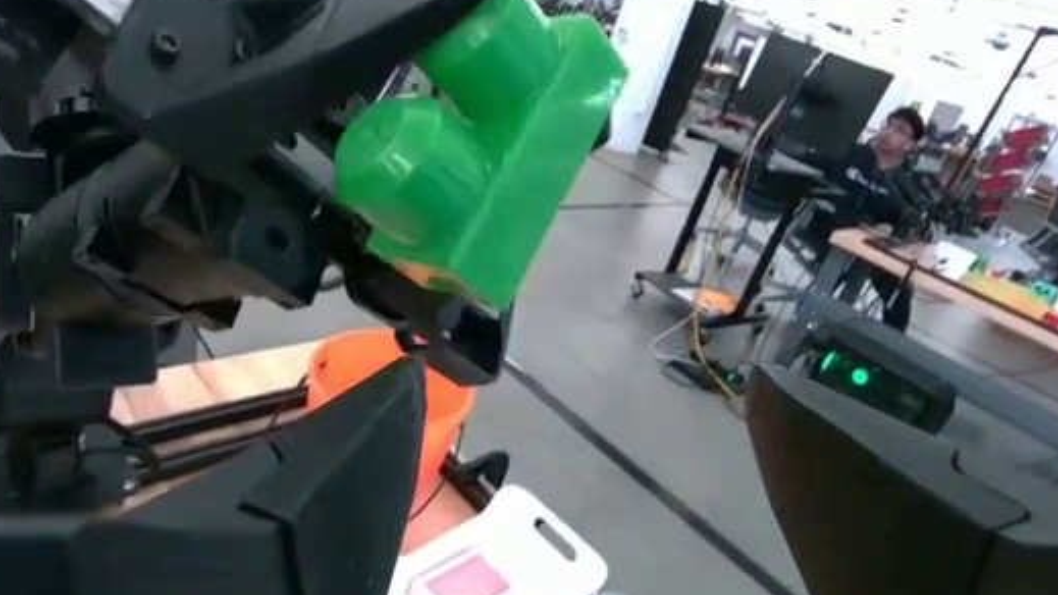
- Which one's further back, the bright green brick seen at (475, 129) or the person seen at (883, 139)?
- the person
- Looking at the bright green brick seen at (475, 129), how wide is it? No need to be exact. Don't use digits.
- four centimetres
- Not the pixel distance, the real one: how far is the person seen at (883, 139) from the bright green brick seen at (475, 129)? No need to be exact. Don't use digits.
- three hundred sixty-nine centimetres
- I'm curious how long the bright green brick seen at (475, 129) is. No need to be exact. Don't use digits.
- six centimetres
